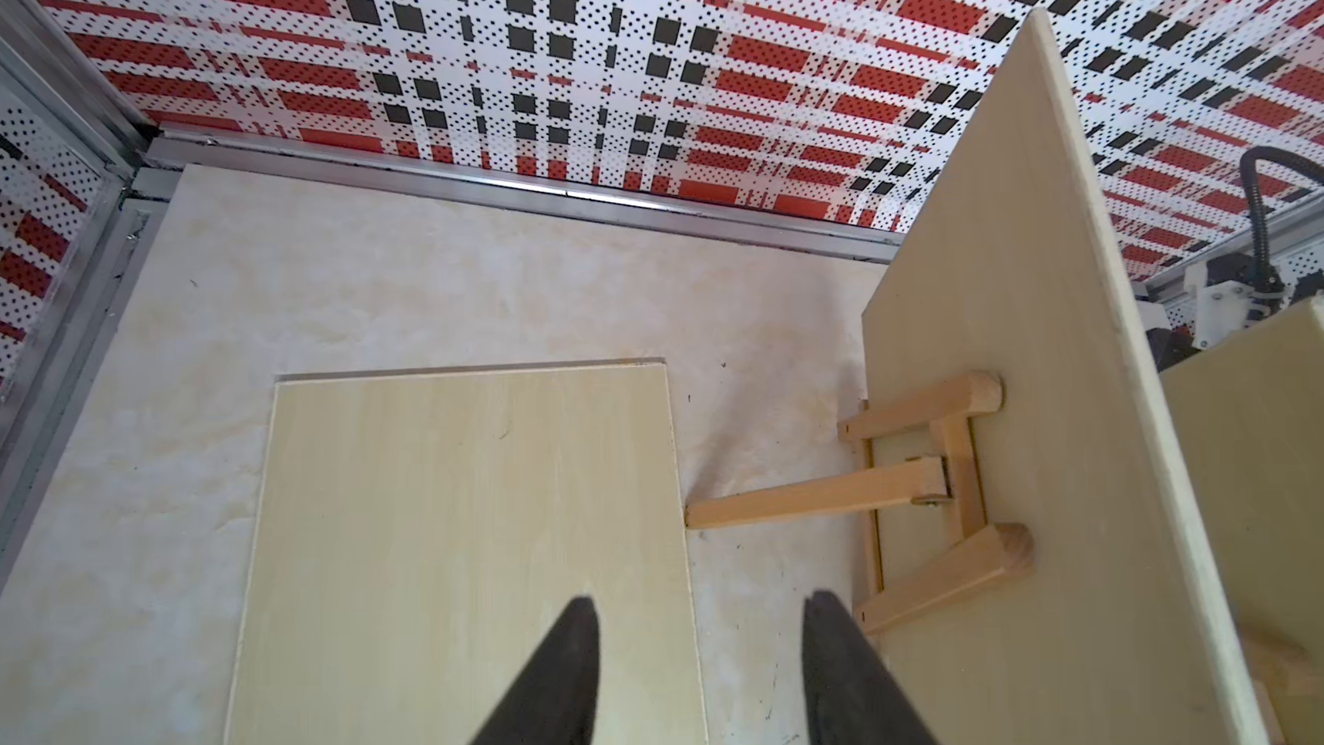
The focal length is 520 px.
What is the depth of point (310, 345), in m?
0.406
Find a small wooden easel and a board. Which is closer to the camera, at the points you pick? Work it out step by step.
Small wooden easel: at (992, 551), depth ≈ 22.4 cm
Board: at (462, 500), depth ≈ 39.3 cm
Depths: 22.4 < 39.3
Closer: small wooden easel
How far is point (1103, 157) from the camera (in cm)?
55.6
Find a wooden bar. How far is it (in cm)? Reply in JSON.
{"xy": [863, 490], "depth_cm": 29.4}
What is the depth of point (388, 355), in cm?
41.9
